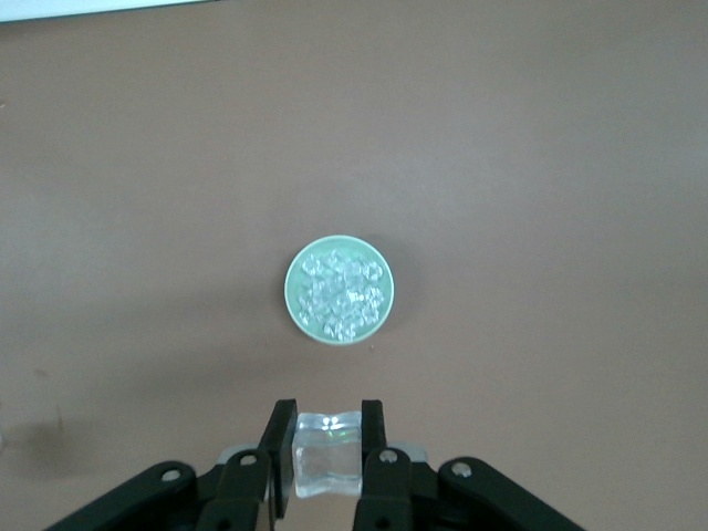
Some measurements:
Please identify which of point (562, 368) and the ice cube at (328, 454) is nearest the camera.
The ice cube at (328, 454).

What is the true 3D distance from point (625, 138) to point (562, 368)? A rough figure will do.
~33 centimeters.

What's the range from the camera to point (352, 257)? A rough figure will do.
~55 centimeters.

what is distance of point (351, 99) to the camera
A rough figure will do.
~56 centimeters.

